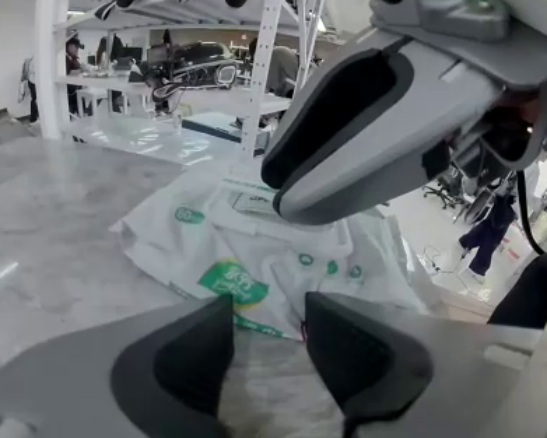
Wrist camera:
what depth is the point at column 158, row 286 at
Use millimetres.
Roughly 128 mm.
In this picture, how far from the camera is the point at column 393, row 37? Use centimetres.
Roughly 8.0 cm.
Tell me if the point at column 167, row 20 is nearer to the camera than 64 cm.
No.
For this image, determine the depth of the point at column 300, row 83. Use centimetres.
Roughly 105.7 cm.
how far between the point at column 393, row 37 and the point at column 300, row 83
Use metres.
Roughly 1.194 m.
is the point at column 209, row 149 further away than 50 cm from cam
Yes.
